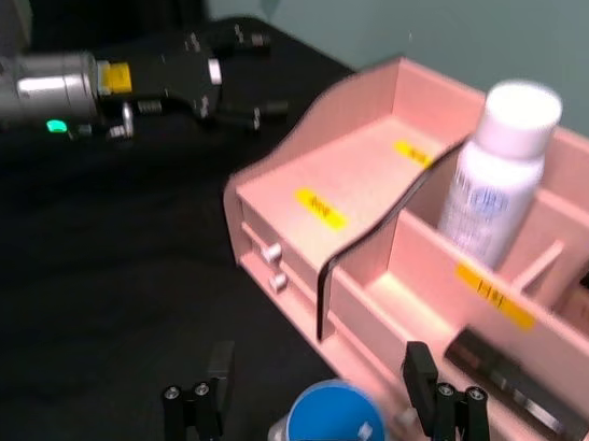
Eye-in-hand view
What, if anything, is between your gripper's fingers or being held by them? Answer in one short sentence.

A container with a blue top is between the open fingers, but it doesn't appear to be gripped.

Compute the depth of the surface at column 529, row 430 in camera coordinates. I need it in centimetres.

23.0

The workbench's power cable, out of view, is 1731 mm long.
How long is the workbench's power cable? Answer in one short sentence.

The power cable is 1731 mm long.

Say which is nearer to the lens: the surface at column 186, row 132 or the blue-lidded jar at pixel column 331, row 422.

blue-lidded jar at pixel column 331, row 422

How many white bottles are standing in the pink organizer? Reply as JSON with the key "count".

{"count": 1}

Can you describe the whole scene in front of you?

A pink organizer with several compartments and yellow labels stands on a black surface, with a white bottle and a dark object inside it. A container with a blue top is near the bottom between two dark gripper fingers, and another robotic arm with a dark gripper reaches in from the upper left. The wall behind is a plain grey-green.

